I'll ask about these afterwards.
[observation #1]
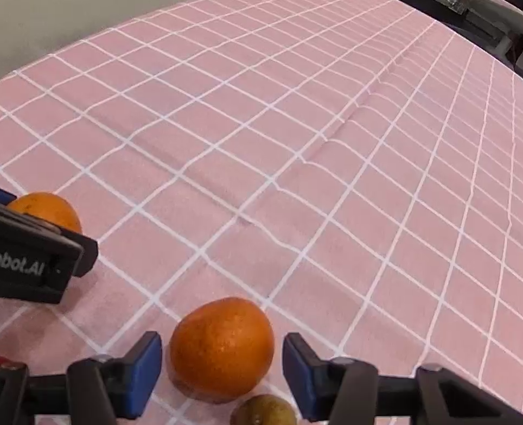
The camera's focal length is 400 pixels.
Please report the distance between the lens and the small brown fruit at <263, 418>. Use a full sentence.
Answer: The camera is separated from the small brown fruit at <263, 418> by 15.2 cm.
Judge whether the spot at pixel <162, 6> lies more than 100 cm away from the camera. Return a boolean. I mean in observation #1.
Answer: False
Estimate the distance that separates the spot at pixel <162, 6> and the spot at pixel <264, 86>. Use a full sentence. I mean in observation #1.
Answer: Between the spot at pixel <162, 6> and the spot at pixel <264, 86>, the distance is 22.8 cm.
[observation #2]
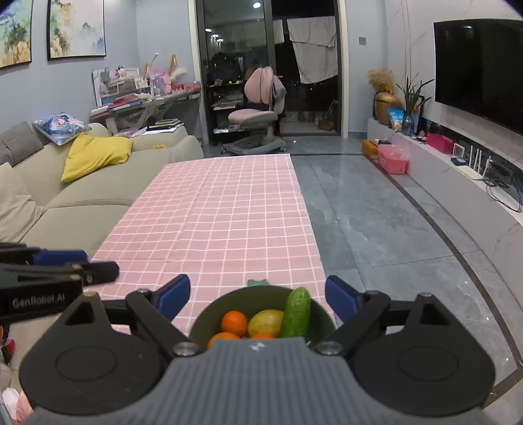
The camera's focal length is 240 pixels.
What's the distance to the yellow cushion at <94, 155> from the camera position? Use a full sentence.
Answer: The depth of the yellow cushion at <94, 155> is 117.7 cm.
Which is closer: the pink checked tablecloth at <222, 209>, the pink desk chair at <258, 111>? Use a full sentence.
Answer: Depth-wise, of the pink checked tablecloth at <222, 209> and the pink desk chair at <258, 111>, the nearer is the pink checked tablecloth.
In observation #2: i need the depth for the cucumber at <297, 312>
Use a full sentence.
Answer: Seen from the camera, the cucumber at <297, 312> lies at a depth of 30.2 cm.
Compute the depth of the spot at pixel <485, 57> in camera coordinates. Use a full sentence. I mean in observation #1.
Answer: The distance from the camera to the spot at pixel <485, 57> comes out to 66.3 cm.
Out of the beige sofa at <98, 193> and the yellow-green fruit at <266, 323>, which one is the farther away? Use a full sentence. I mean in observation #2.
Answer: Checking the beige sofa at <98, 193> against the yellow-green fruit at <266, 323>, the farther from the camera turns out to be the beige sofa.
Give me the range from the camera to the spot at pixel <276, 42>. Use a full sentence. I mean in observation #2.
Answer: From where the picture was taken, the spot at pixel <276, 42> is about 275.2 cm away.
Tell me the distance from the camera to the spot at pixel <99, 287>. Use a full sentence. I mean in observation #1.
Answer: The depth of the spot at pixel <99, 287> is 19.4 cm.
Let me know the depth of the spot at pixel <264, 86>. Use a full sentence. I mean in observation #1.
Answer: From the lens, the spot at pixel <264, 86> is about 35.2 cm away.
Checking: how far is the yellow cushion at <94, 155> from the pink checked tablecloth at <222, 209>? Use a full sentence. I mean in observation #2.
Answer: The straight-line distance between the yellow cushion at <94, 155> and the pink checked tablecloth at <222, 209> is 103.8 cm.
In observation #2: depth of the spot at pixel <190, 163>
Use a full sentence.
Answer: The distance from the camera to the spot at pixel <190, 163> is 112.5 cm.
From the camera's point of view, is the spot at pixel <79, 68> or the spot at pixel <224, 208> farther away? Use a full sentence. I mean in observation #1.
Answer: Between the spot at pixel <224, 208> and the spot at pixel <79, 68>, the object deeper in the scene is the spot at pixel <79, 68>.
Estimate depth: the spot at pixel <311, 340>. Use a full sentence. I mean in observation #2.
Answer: Along the camera's viewing axis, the spot at pixel <311, 340> is 32.8 cm out.
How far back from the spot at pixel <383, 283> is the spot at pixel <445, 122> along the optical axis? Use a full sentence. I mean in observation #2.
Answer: The camera's distance to the spot at pixel <445, 122> is greater than its distance to the spot at pixel <383, 283> by 53.6 cm.
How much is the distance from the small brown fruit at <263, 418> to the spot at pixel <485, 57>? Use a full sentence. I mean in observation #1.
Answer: The straight-line distance between the small brown fruit at <263, 418> and the spot at pixel <485, 57> is 77.8 cm.
